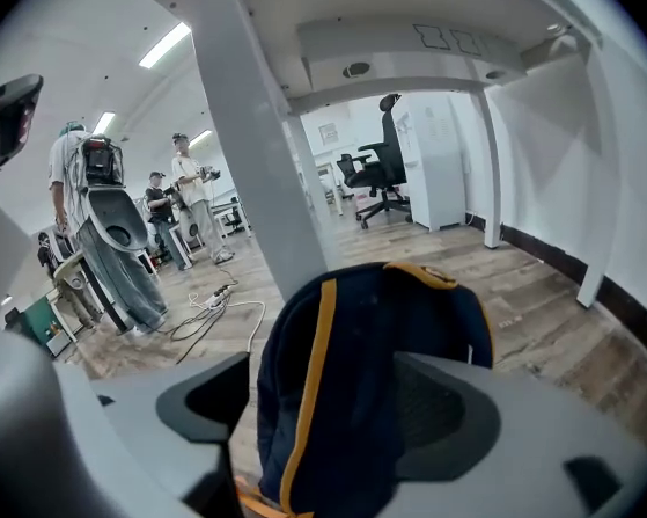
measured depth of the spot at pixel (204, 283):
140.1 centimeters
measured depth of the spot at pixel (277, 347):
14.9 centimeters
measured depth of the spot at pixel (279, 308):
70.8 centimeters
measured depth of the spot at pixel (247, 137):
10.6 centimeters
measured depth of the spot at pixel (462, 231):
88.3 centimeters
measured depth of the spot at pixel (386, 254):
89.8 centimeters
